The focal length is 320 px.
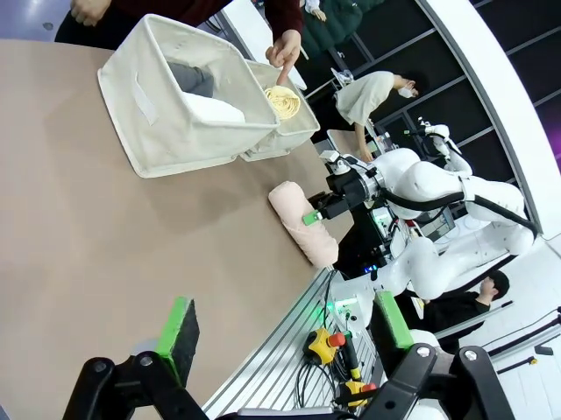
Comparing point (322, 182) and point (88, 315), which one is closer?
point (88, 315)

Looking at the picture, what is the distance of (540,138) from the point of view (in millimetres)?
3131

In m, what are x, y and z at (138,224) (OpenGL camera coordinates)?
(-0.190, -0.012, -0.397)

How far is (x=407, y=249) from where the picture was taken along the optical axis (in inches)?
38.91

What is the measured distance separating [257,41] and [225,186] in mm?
1005

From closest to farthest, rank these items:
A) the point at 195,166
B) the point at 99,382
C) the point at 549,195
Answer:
the point at 99,382 < the point at 195,166 < the point at 549,195

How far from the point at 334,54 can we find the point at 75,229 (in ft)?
13.386

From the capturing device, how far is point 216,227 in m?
0.534

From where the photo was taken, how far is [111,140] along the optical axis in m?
0.412

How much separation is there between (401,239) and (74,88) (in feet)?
8.040

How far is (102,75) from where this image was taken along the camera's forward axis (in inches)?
16.56

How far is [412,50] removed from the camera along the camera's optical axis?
3.531m

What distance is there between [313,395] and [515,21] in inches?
185.06

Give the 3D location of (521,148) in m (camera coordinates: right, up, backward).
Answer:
(3.204, 0.890, -3.308)

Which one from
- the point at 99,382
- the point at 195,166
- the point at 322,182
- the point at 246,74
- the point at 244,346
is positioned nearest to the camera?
the point at 99,382

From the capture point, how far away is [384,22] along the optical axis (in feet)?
11.487

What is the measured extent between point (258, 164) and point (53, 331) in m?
0.594

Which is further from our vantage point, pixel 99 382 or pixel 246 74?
pixel 246 74

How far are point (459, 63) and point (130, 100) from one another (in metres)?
4.272

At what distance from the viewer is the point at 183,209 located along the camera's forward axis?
484mm

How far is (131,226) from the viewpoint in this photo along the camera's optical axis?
387 mm

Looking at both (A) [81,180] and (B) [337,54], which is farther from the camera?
(B) [337,54]

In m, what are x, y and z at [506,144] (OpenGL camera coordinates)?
(3.034, 0.946, -3.444)
